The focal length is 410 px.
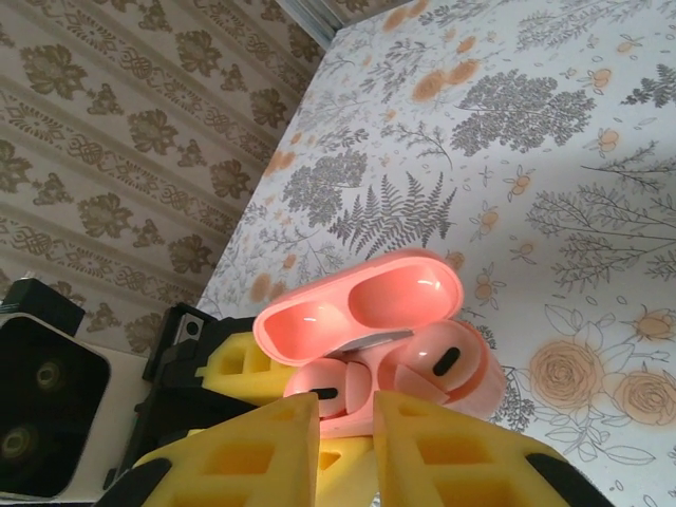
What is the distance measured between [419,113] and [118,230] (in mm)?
460

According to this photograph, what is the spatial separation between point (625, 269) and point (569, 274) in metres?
0.031

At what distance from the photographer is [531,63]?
14.15 inches

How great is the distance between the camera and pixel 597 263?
255mm

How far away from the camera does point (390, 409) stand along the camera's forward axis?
3.13 inches

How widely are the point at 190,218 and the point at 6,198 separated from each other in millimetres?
235

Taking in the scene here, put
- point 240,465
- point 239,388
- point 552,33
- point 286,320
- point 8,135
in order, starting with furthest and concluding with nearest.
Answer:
1. point 8,135
2. point 552,33
3. point 239,388
4. point 286,320
5. point 240,465

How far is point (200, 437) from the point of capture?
70 millimetres

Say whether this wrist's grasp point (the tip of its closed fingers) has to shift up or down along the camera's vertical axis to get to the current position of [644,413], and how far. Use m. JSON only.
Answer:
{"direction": "down", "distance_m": 0.047}

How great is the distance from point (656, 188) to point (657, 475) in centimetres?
16.1

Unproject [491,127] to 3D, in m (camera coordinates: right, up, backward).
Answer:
(0.133, 0.111, -0.362)

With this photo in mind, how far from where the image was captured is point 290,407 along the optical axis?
82mm

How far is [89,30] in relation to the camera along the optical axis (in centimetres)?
54.3

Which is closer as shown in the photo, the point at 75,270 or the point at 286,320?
the point at 286,320

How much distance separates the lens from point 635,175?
260 millimetres

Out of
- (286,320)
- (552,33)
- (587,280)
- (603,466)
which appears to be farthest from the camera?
(552,33)

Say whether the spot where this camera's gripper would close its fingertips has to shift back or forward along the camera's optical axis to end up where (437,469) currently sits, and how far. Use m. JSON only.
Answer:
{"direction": "back", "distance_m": 0.033}

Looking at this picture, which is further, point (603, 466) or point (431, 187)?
point (431, 187)

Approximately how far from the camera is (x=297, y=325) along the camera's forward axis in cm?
11.8

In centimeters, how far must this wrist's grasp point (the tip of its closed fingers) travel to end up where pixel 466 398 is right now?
3.0

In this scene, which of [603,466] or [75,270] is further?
[75,270]

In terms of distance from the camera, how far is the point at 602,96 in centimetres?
29.9

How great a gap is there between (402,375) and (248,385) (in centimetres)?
5.9

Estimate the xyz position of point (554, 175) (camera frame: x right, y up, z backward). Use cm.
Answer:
(15.6, 5.7, -30.0)

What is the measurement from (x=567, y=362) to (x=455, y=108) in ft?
0.865

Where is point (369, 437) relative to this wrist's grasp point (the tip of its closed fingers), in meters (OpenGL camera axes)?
(0.006, -0.014, -0.017)

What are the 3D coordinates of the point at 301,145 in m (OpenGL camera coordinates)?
(-0.058, 0.157, -0.601)
